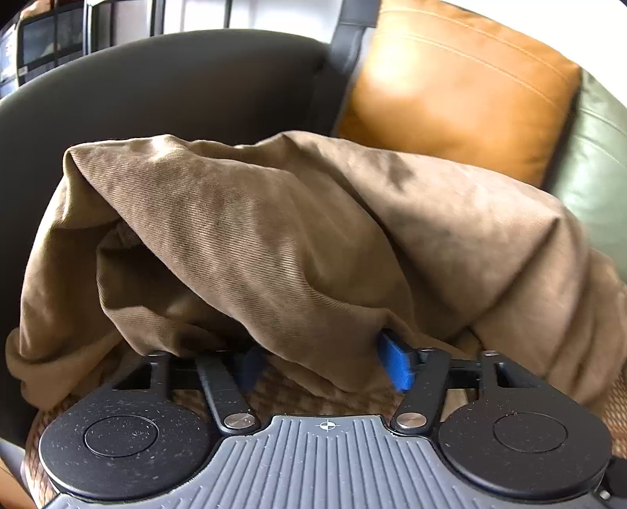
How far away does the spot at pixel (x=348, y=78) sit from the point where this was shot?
53.7 cm
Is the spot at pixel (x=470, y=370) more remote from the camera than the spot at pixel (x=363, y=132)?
No
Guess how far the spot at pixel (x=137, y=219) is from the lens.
8.4 cm
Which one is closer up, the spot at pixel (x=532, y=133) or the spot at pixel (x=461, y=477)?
The spot at pixel (x=461, y=477)
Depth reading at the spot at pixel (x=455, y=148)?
43.2 cm
